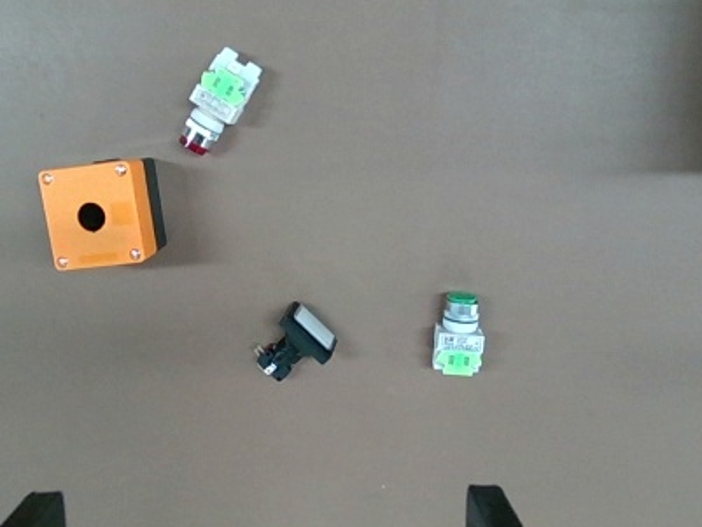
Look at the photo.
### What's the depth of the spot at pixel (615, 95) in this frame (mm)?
538 millimetres.

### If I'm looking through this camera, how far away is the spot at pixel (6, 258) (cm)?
56.8 centimetres.

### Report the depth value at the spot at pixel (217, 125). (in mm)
520 millimetres.

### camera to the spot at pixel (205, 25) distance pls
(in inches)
20.7 inches.

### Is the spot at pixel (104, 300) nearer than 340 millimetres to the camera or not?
No.

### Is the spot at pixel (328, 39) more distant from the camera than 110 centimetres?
No.

